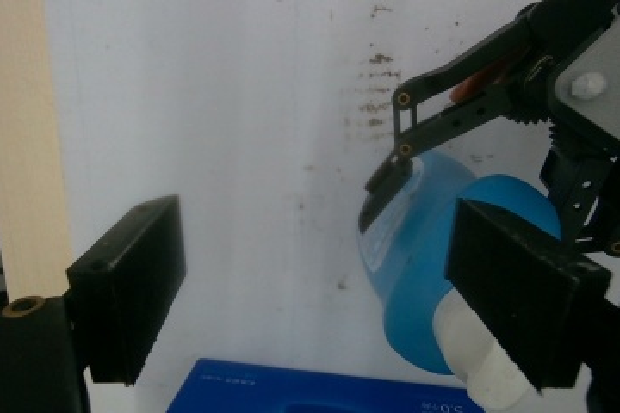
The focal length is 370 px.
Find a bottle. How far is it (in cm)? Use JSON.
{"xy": [409, 277], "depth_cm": 14.6}
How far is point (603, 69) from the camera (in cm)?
13.0
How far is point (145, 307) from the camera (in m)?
0.083
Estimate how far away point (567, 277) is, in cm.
6.0
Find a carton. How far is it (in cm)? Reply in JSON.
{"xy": [328, 393], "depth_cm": 30.4}
